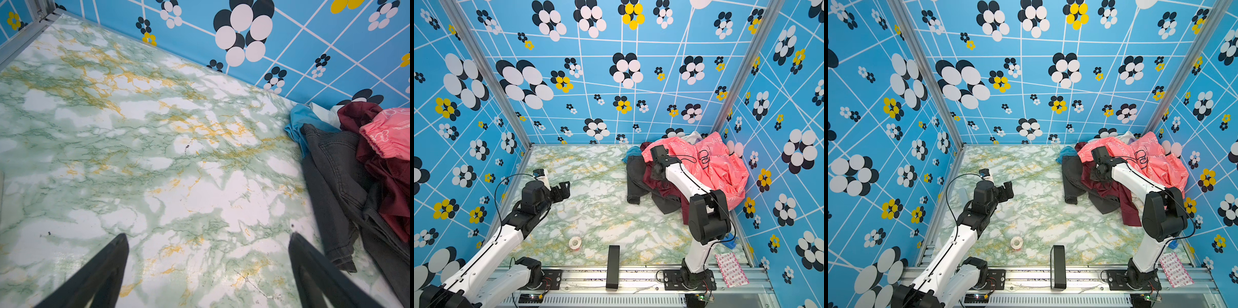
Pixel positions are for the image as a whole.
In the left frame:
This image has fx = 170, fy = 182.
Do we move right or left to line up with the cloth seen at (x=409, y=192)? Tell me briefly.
Confirmed: right.
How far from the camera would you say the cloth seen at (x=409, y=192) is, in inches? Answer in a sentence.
The depth is 12.2 in.
